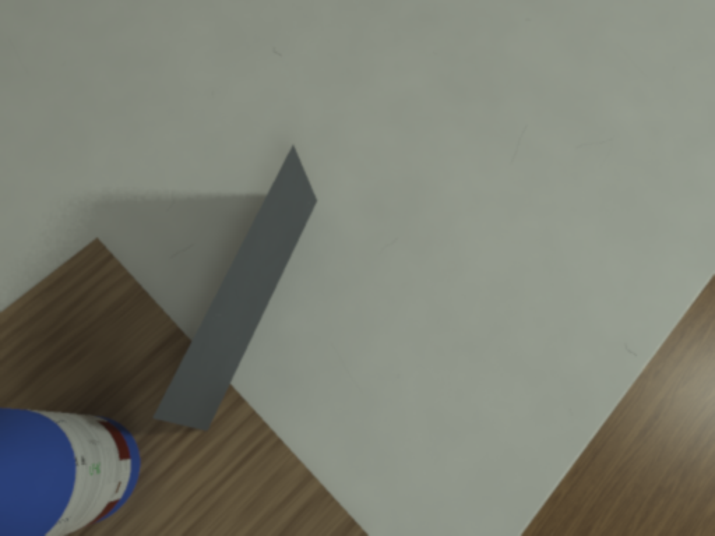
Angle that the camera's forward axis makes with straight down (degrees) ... 18
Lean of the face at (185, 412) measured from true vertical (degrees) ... 12
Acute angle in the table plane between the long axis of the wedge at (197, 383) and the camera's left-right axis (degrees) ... 68
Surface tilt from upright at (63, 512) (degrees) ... 0
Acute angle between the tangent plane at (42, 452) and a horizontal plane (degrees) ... 61
